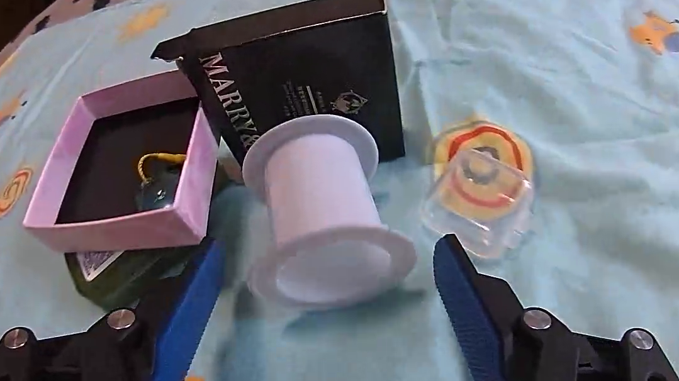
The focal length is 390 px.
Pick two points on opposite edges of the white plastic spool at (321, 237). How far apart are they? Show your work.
Actual size ≈ 6.2 cm
Edges: (283, 123), (344, 306)
Apparent size = sqrt((344 - 283)^2 + (306 - 123)^2) = 193 px
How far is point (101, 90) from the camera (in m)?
0.16
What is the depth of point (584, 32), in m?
0.20
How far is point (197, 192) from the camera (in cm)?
12.6
